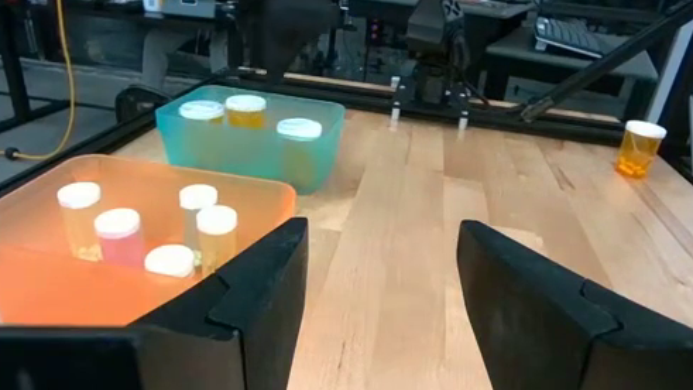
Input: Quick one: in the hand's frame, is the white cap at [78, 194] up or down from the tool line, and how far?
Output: The up/down move of the end effector in its own frame that lines it up with the white cap at [78, 194] is 75 millimetres down.
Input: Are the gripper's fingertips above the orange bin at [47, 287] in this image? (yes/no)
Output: Yes.
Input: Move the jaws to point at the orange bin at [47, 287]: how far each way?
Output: Needs 184 millimetres left and 103 millimetres down to point at the orange bin at [47, 287].
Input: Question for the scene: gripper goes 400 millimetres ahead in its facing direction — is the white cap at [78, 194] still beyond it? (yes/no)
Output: No.
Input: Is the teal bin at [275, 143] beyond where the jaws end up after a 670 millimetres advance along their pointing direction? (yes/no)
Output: No.
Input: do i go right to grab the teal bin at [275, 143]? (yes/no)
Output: No.
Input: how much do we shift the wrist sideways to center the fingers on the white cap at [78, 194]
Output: From here, 198 millimetres left.
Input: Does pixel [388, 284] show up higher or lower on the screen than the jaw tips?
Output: Pixel [388, 284] is lower in the picture.
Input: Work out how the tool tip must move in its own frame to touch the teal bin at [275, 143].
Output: In the gripper frame, the offset from the fingertips to the teal bin at [275, 143] is 79 millimetres left, 82 millimetres down and 338 millimetres forward.
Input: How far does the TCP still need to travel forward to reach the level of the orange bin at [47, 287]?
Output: 127 millimetres along the approach axis.
